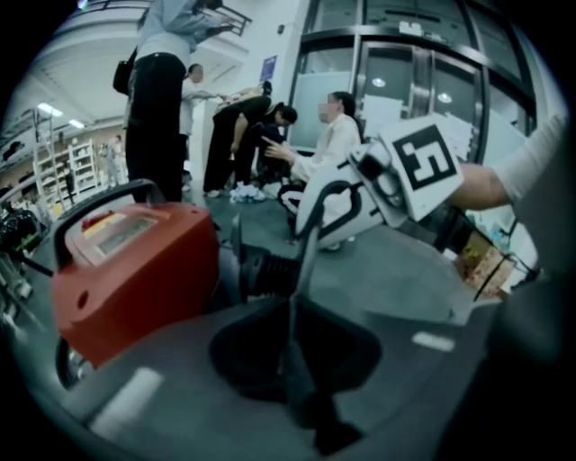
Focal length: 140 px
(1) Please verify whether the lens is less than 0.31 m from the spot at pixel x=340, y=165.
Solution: Yes.
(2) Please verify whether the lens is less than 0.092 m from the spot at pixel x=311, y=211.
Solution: No.
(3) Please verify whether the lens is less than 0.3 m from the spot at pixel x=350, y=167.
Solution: Yes.
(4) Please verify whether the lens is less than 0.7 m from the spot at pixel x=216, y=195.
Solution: No.
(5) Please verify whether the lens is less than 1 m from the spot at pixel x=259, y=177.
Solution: No.
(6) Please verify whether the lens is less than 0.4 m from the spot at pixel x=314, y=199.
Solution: Yes.
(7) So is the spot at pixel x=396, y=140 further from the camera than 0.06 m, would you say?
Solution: Yes.
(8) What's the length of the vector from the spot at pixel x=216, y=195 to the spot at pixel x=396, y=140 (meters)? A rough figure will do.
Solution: 1.75 m.
